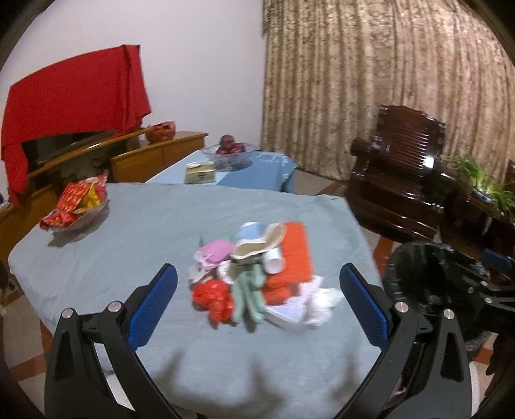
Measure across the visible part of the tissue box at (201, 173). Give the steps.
Real size ≈ 12.0 cm
Endpoints: (184, 173), (215, 173)
Size in the image = 215 - 184 = 31 px
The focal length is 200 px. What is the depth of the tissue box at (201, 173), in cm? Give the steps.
Distance = focal length × real size / size in the image = 200 × 12.0 / 31 = 77.4 cm
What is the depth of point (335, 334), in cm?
24.2
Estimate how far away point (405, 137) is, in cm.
135.4
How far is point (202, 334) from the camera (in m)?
0.249
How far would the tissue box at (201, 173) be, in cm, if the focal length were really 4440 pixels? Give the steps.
Distance = focal length × real size / size in the image = 4440 × 12.0 / 31 = 1718.7 cm
